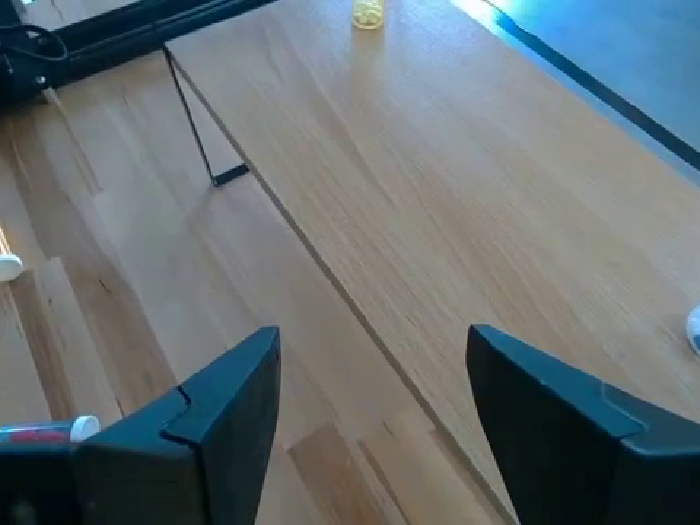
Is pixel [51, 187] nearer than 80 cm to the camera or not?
yes
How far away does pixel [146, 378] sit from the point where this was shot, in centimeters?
From the lens, pixel [146, 378] is about 34.9 cm away.
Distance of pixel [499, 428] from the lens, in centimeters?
The camera is separated from pixel [499, 428] by 9.1 cm.
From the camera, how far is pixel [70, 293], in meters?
The distance between the lens and pixel [70, 293] is 0.383 m.
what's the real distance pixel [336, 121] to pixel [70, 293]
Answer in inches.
Taking depth into account, pixel [336, 121] and pixel [70, 293] are 10.6 in apart.
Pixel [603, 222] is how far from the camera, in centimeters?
The z-distance from the camera to pixel [603, 222] is 24.8 cm.
